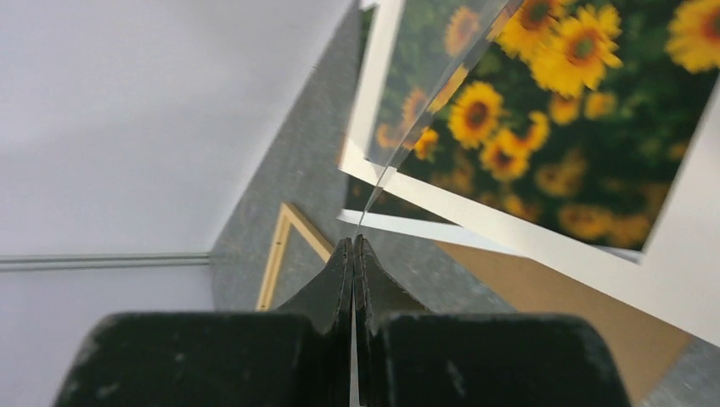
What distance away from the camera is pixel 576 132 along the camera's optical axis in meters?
0.261

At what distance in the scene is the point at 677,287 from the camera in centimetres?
20.9

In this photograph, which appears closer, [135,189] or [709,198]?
[709,198]

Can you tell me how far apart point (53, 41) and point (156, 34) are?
12.5 centimetres

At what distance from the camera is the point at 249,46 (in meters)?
0.560

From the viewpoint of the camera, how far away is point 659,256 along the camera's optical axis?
0.217 meters

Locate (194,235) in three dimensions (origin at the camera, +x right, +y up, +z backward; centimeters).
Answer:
(-43.5, -8.1, -97.5)

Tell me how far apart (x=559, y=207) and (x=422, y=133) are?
0.161m

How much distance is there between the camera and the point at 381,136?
0.437m

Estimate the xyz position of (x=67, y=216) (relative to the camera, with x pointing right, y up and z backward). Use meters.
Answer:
(-0.620, -0.025, -0.775)

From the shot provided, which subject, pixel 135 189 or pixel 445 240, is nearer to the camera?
pixel 445 240

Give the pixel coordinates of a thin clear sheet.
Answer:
(424, 93)

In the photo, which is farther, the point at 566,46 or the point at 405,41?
the point at 405,41

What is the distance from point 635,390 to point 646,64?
204mm

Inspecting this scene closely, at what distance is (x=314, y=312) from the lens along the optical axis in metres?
0.077

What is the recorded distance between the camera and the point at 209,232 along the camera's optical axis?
0.980 m

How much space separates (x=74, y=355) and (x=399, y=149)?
2.897 feet

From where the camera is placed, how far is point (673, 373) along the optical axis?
0.694ft
